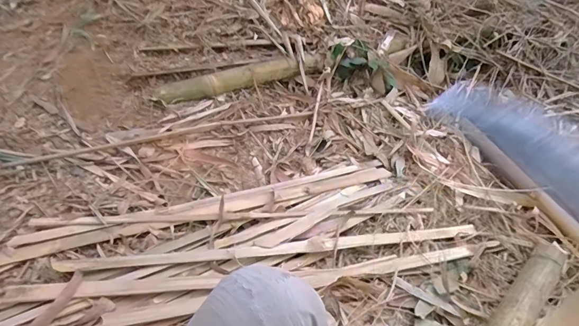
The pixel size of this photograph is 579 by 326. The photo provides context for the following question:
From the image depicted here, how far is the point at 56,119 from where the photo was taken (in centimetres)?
90.1

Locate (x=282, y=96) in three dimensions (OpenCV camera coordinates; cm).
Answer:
(-2.1, -21.3, 115.2)

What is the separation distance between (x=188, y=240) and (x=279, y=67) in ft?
2.005

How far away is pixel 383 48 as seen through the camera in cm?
122.3

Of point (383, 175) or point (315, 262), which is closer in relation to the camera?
point (315, 262)

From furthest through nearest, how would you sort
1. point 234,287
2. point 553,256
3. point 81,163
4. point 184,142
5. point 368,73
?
1. point 368,73
2. point 184,142
3. point 81,163
4. point 553,256
5. point 234,287

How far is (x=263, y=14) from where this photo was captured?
1.166 m

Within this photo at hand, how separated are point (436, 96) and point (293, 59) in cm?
53.8

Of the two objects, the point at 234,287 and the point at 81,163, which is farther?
the point at 81,163

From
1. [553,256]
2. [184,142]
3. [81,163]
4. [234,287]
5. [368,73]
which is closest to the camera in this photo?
[234,287]

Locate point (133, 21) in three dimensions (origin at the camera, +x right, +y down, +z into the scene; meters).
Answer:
(-0.436, -0.396, 1.013)

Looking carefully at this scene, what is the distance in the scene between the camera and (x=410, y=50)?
126.9 centimetres

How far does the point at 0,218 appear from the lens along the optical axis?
0.732 metres

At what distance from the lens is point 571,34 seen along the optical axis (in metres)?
1.381

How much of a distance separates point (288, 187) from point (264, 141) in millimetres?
178

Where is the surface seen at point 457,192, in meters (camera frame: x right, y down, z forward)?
(0.460, 0.080, 0.991)

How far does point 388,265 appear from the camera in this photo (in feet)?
2.621

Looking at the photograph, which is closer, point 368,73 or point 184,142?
point 184,142

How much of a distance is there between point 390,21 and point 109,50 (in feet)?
3.047

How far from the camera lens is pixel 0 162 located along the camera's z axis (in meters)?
0.789

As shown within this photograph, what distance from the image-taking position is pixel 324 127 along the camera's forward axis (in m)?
1.113

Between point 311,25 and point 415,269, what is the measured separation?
820mm

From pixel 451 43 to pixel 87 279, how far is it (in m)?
1.273
